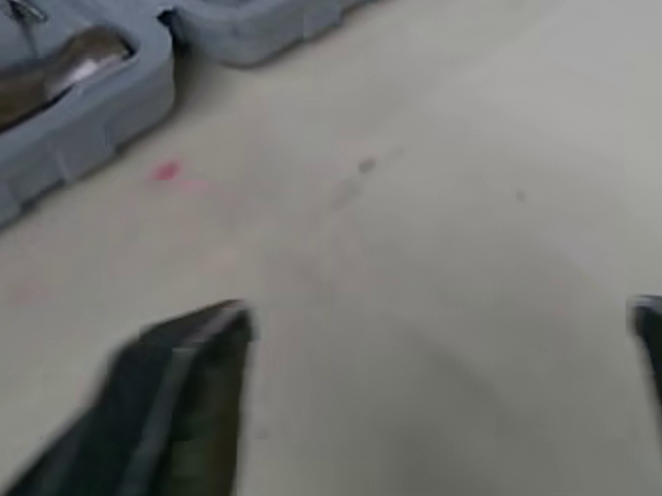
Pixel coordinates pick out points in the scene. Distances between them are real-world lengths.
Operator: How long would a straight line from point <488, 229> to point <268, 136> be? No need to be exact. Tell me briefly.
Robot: Close to 0.06m.
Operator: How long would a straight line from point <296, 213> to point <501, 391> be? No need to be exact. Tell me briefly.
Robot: Close to 0.07m.
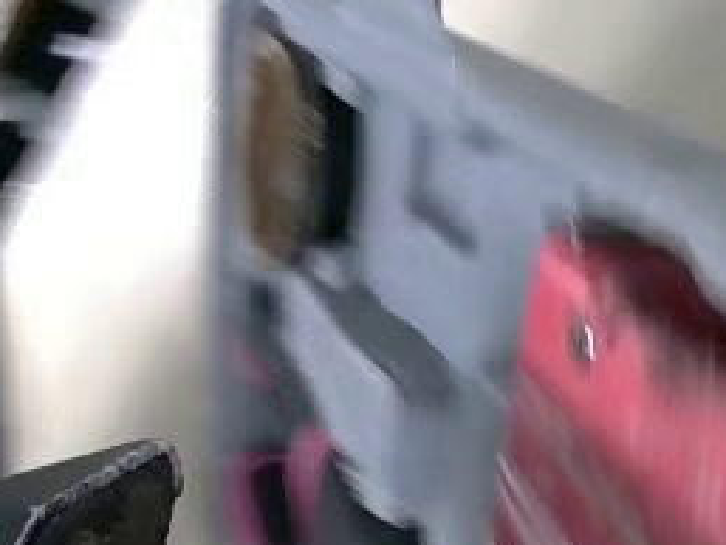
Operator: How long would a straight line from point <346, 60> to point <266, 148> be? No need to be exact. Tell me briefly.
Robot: Close to 0.03m.
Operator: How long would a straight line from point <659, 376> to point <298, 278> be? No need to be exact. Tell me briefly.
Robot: Close to 0.09m.
